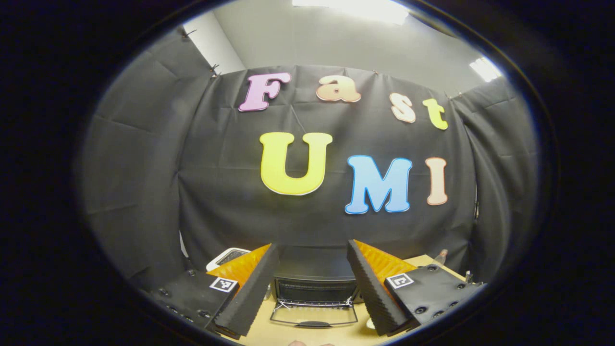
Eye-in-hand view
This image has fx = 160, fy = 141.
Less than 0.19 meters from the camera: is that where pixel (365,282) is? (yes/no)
yes
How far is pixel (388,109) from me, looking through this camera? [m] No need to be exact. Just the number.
0.72
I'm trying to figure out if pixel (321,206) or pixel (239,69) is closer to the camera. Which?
pixel (321,206)
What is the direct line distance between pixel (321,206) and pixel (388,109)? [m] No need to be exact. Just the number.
0.72
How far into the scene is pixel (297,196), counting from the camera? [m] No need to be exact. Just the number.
0.72
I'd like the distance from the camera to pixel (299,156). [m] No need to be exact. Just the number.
0.74
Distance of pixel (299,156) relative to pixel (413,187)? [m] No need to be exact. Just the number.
0.65
